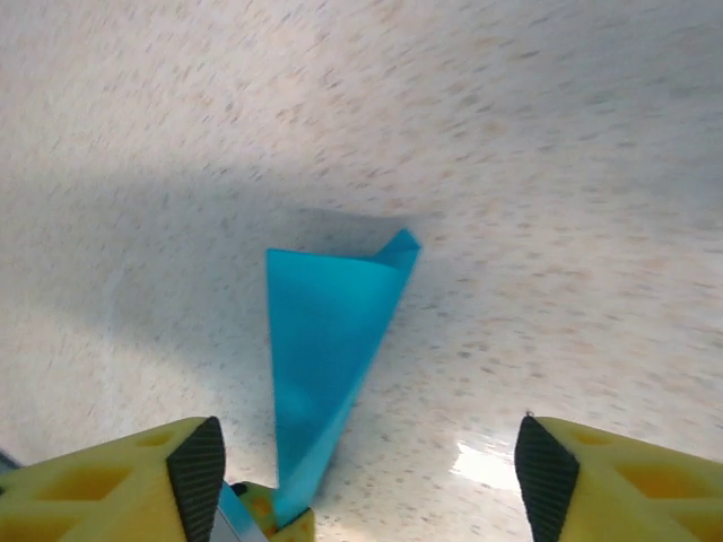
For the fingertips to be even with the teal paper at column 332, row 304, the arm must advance 13.3 cm.
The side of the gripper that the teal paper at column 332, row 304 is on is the left.
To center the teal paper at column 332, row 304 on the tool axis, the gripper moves 1.8 cm left and 4.4 cm down.
